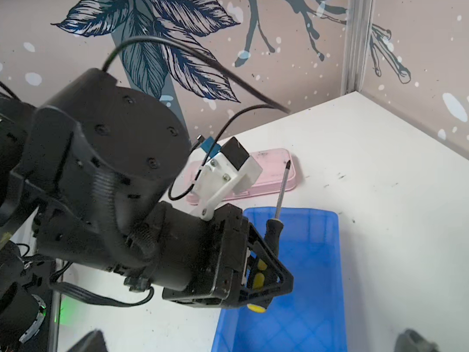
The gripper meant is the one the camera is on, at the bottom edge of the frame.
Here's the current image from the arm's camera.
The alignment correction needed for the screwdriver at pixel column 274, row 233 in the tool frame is 2.2 cm to the right and 9.0 cm down.
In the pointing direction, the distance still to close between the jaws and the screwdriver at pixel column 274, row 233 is 18.1 cm.
